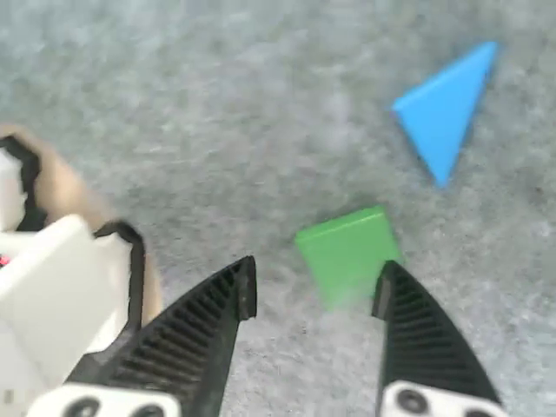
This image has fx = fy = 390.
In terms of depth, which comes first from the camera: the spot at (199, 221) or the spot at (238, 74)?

the spot at (238, 74)

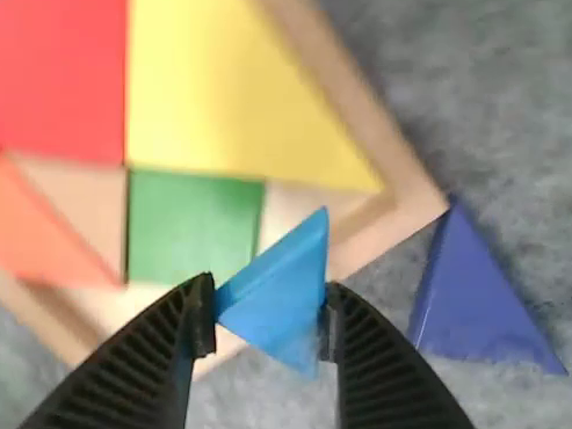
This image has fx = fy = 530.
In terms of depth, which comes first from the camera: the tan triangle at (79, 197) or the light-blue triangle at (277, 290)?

the light-blue triangle

